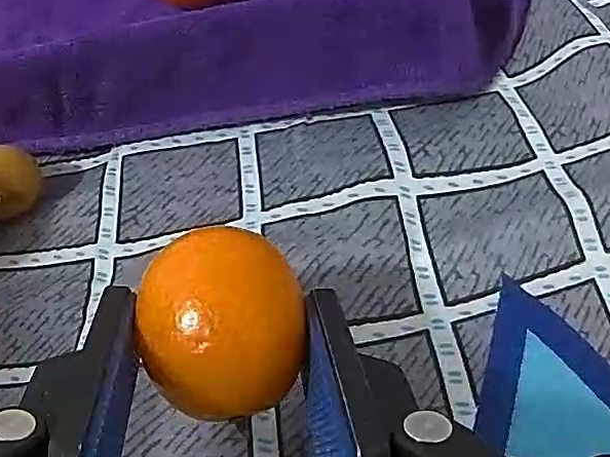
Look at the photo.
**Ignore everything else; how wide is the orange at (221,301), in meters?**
0.029 meters

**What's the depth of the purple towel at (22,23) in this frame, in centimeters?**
27.2 centimeters

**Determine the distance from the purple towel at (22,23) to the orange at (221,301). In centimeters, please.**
20.9 centimeters

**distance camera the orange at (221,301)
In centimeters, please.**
10.2 centimeters

